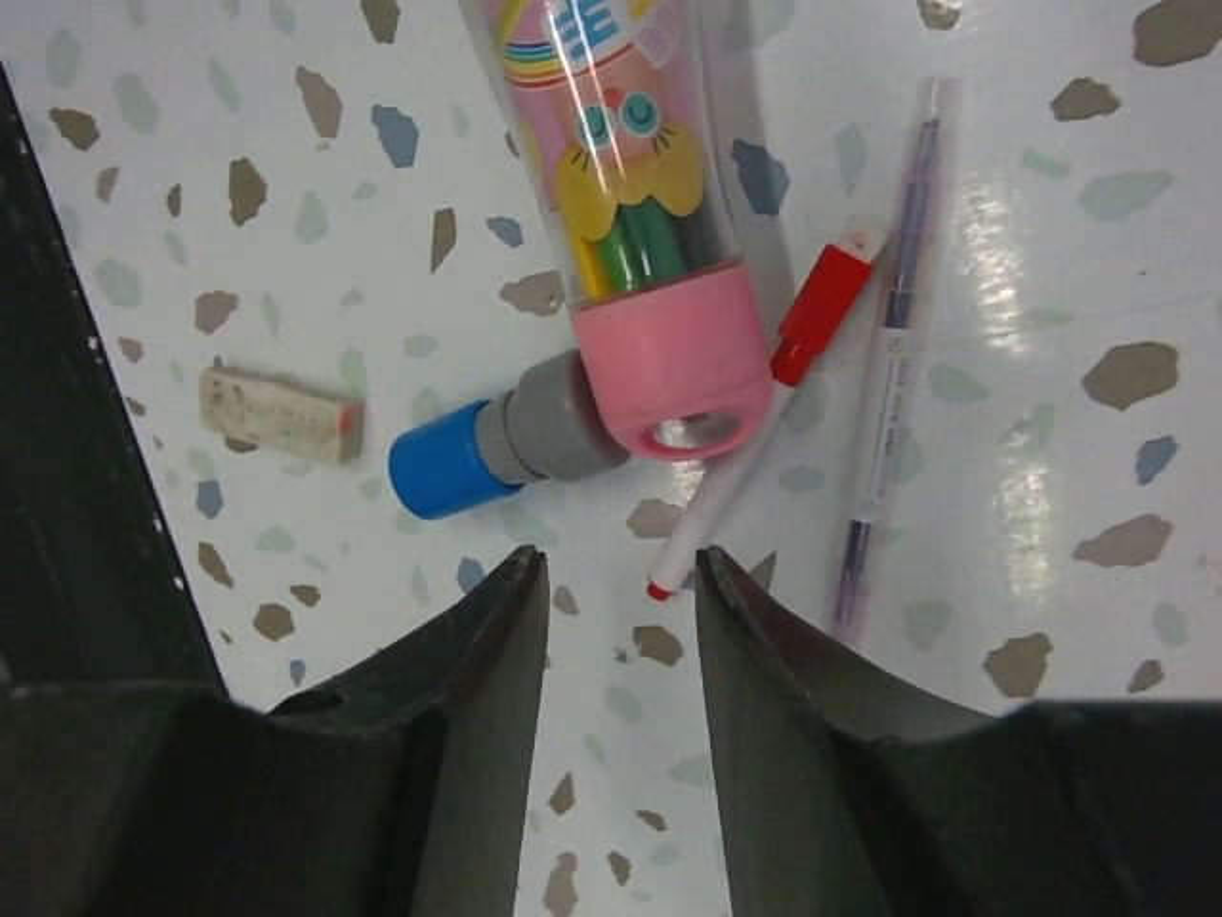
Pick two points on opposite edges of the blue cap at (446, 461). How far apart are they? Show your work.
Physical size ~ 2.5 cm
Endpoints: (432, 423), (465, 509)
Apparent size = sqrt((465 - 432)**2 + (509 - 423)**2) = 92 px
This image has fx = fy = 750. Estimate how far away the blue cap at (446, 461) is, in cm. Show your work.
Depth = focal length * physical size / apparent size = 750 * 2.5 / 92 = 20.4 cm
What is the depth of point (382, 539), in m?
0.25
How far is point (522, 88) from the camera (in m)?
0.15
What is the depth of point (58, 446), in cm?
27.8
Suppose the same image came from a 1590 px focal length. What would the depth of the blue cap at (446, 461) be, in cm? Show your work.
Depth = focal length * physical size / apparent size = 1590 * 2.5 / 92 = 43.2 cm
